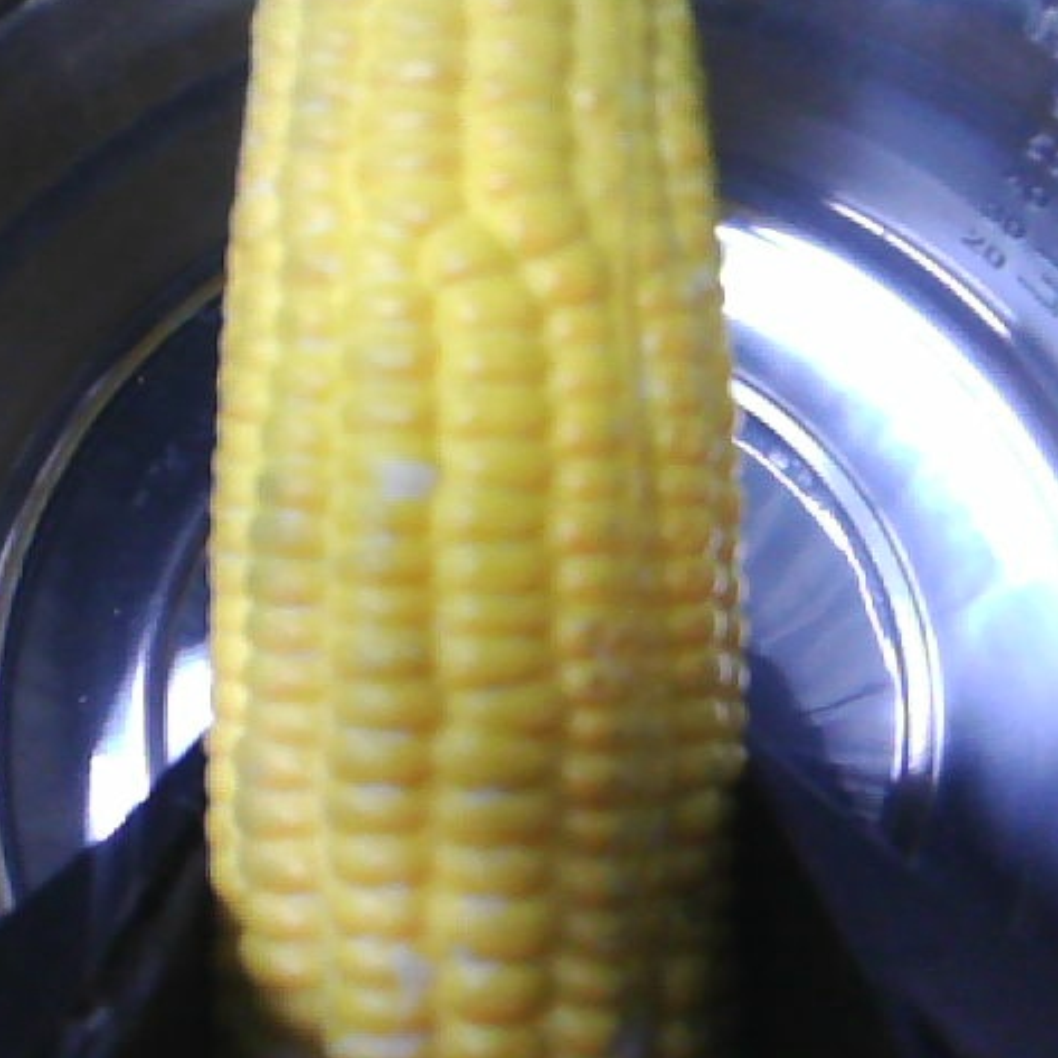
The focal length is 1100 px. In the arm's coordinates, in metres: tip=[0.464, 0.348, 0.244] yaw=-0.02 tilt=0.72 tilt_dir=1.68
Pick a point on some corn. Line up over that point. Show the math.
Corn: at (477, 757)
Going straight down, the gripper lands at: (475, 799)
Gap right in the picture ~ 0.005 m
Gap up in the picture ~ -0.001 m
Picture right, in the arm's axes = (cos(yaw), sin(yaw)) = (cos(-0.02), sin(-0.02)) = (1.000, -0.020)
Picture up, in the arm's axes = (-sin(yaw), cos(yaw)) = (0.020, 1.000)
Move = gap right * picture right + gap up * picture up = 0.005 * (1.000, -0.020) + (-0.001) * (0.020, 1.000) = (0.005, -0.001) m
Target = tip + move = (0.464, 0.348) + (0.005, -0.001) = (0.469, 0.347) m
Distance to move = sqrt(0.005**2 + (-0.001)**2) = 0.005 m
Lined up before the move (within 0.02 m)? 0.005 < 0.02, so yes
